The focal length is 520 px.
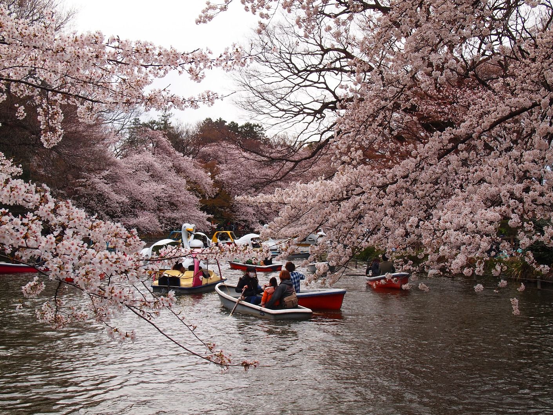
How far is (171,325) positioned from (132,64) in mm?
8623

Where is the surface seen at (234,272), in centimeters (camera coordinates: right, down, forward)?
(-210, 326, 2584)

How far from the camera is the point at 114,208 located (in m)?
35.2

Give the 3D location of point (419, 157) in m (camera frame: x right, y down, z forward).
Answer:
(2.20, -0.78, 7.96)

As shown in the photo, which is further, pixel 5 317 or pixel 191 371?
pixel 5 317

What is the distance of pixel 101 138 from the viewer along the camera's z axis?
27938 mm

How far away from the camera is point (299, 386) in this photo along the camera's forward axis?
8227 mm

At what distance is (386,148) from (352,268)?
8.28 meters

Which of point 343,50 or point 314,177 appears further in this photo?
point 314,177

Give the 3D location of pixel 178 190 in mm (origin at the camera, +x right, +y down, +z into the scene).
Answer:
(-8155, -1452, 43031)

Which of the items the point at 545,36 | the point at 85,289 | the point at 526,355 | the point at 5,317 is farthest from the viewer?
the point at 5,317

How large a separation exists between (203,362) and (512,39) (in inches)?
303

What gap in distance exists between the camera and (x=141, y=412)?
7211 millimetres

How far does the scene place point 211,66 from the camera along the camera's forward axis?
6.50 metres

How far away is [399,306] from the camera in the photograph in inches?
611

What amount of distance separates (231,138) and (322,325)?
1124 centimetres

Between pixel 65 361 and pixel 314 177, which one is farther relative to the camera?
pixel 314 177

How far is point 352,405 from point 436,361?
8.96ft

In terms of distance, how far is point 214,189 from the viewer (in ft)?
160

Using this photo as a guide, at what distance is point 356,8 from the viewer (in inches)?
356

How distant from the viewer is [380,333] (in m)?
11.9

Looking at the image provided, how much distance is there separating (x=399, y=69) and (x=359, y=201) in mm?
2118

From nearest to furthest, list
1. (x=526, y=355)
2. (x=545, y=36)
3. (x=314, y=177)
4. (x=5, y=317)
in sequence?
(x=545, y=36) < (x=526, y=355) < (x=5, y=317) < (x=314, y=177)
